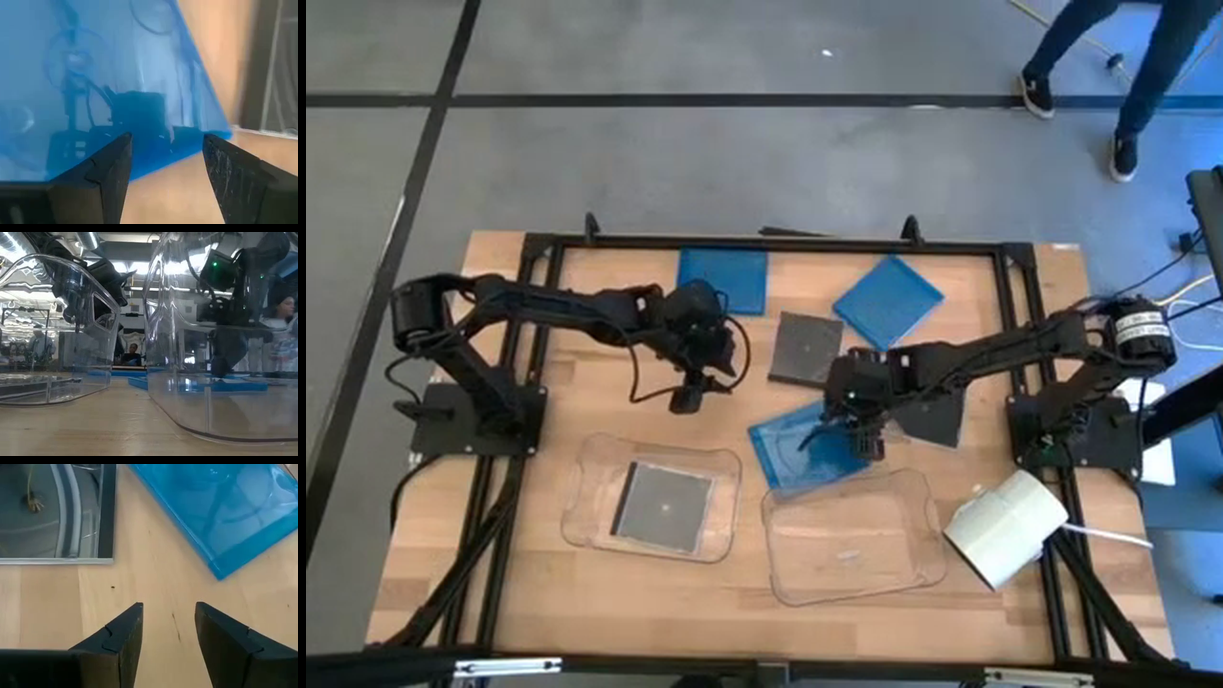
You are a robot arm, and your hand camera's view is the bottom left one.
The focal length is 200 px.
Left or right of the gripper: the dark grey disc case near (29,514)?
left
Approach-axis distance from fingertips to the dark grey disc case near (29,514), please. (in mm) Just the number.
104
